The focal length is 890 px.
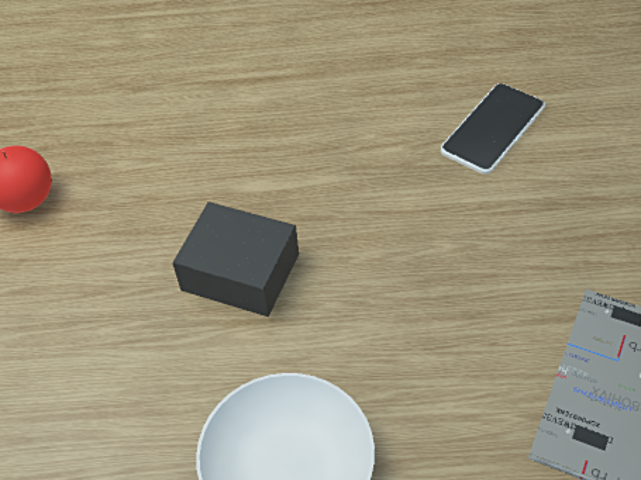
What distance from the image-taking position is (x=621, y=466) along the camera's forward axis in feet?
2.69

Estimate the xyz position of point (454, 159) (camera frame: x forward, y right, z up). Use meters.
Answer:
(1.074, 0.161, 0.096)

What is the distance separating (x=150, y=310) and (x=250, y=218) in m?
0.15

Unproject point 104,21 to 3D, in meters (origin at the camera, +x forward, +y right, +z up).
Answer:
(1.275, -0.310, 0.314)

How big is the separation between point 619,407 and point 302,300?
0.34 metres

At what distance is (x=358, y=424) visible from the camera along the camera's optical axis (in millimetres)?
840

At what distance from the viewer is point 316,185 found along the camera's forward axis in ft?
3.49

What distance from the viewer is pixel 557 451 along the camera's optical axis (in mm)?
832

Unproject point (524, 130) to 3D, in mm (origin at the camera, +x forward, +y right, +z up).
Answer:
(1094, 249, 134)

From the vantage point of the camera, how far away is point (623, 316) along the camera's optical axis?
918 mm

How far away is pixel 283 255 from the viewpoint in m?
0.95

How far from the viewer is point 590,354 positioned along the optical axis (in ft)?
2.93

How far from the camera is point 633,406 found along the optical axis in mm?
856

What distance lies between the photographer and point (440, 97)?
1.15 metres
